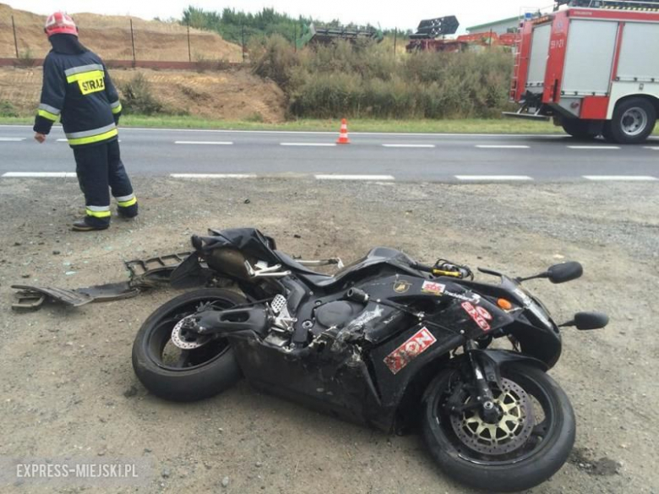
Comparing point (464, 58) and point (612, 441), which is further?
point (464, 58)

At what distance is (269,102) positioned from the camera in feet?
78.3

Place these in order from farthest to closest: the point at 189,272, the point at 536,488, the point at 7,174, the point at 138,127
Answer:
1. the point at 138,127
2. the point at 7,174
3. the point at 189,272
4. the point at 536,488

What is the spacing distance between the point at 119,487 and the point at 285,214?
175 inches

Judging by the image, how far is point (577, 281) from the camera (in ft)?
16.3

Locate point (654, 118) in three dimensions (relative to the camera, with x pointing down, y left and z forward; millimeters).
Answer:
(-3321, -8400, 14703)

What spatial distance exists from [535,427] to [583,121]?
47.1ft

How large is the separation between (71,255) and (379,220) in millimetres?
3289

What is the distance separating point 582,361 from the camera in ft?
12.2

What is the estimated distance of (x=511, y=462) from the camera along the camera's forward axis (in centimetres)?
254

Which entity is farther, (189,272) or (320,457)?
(189,272)

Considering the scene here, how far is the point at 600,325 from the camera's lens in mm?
2654

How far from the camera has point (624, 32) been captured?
47.1ft

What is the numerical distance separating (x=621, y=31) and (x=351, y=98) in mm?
10487

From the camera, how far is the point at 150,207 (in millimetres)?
6945

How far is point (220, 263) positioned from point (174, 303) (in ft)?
1.28

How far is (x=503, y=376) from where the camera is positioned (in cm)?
273

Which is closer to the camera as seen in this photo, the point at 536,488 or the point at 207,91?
the point at 536,488

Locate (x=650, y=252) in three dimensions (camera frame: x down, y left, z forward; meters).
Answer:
(0.05, -3.23, 5.73)

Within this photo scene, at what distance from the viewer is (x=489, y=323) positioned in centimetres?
262

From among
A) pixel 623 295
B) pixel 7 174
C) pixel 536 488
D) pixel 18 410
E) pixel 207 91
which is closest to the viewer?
pixel 536 488

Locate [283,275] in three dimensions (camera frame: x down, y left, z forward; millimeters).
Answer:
(164, 263, 3242)

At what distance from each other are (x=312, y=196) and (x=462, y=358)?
17.1ft
